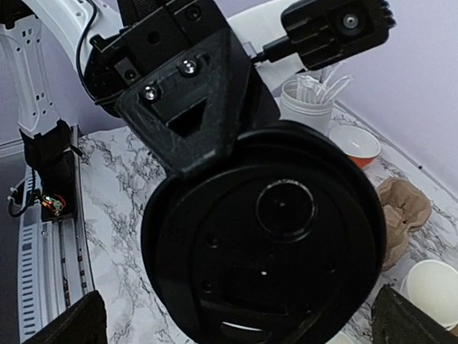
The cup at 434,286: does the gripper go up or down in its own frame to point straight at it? down
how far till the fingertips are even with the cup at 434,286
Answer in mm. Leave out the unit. 142
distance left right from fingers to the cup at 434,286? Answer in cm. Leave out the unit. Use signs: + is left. -24.2
